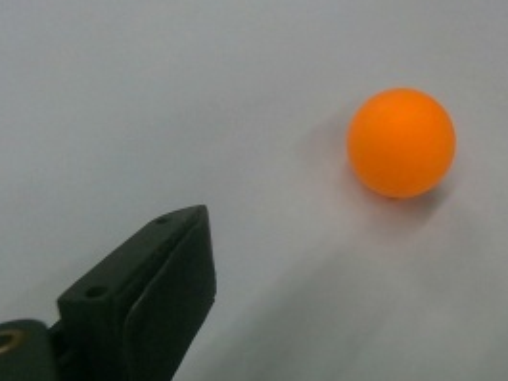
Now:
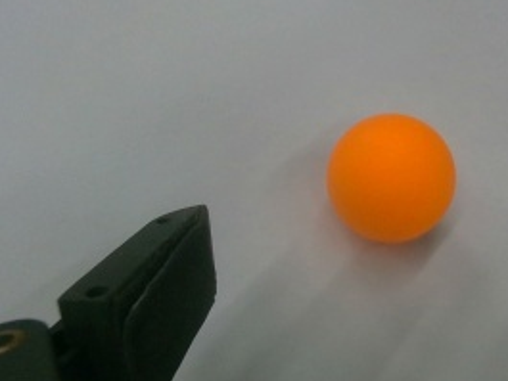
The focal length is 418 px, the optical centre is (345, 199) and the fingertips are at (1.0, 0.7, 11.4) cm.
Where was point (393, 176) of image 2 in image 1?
[403, 140]
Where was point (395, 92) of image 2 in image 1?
[403, 79]
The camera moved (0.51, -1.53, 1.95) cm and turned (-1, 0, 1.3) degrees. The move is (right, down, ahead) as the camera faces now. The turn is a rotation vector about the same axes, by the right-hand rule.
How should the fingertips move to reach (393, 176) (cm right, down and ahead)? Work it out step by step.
Match in image 1: (403, 140)
Lens distortion: small
Corrected for the turn = (403, 140) rotated by (1, 0, -1.3) degrees = (402, 131)
Disparity in y = 131 - 176 = -45 px
Pixels from centre = 131 - 199 = -68 px
Depth = (focal length · move down - pixels from centre · move ahead) / disparity = (418 · (-1.53) - (-68) · 1.95) / (-45) = (-639.54 - (-132.6)) / (-45) = -506.94 / (-45) = 11.3 cm
Right of the camera = (x - centre x) · depth / focal length = (393 - 345) · 11.3 / 418 = 1.3 cm
Down from the camera = (y - centre y) · depth / focal length = (176 - 199) · 11.3 / 418 = -0.6 cm
Offset = (right, down, depth) - fingertips = (1.3, -0.6, 11.3) - (1.0, 0.7, 11.4) = (0.3, -1.3, -0.1) cm
Would the fingertips close on that exact spot? maybe
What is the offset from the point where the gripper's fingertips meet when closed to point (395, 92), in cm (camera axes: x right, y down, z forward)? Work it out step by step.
Match in image 1: (403, 79)
Lens distortion: small
Corrected for the turn = (403, 79) rotated by (1, 0, -1.3) degrees = (400, 70)
Disparity in y = 70 - 92 = -22 px
Pixels from centre = 70 - 199 = -129 px
Depth = (focal length · move down - pixels from centre · move ahead) / disparity = (418 · (-1.53) - (-129) · 1.95) / (-22) = (-639.54 - (-251.55)) / (-22) = -387.99 / (-22) = 17.6 cm
Right of the camera = (x - centre x) · depth / focal length = (395 - 345) · 17.6 / 418 = 2.1 cm
Down from the camera = (y - centre y) · depth / focal length = (92 - 199) · 17.6 / 418 = -4.5 cm
Offset = (right, down, depth) - fingertips = (2.1, -4.5, 17.6) - (1.0, 0.7, 11.4) = (1.1, -5.2, 6.2) cm
Would the fingertips close on that exact spot? no
